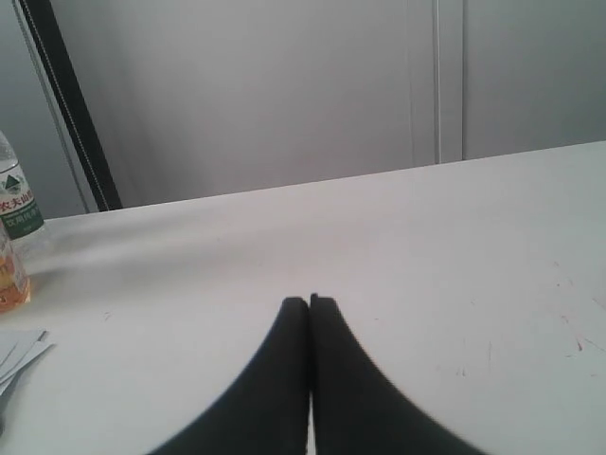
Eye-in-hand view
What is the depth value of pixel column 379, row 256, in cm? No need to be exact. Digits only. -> 52
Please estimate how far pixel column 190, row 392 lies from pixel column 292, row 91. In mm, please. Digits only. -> 752
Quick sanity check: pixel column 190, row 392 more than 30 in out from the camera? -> No.
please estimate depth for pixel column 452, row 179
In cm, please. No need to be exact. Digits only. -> 68
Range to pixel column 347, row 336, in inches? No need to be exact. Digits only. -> 4
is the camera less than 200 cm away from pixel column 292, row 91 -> Yes.
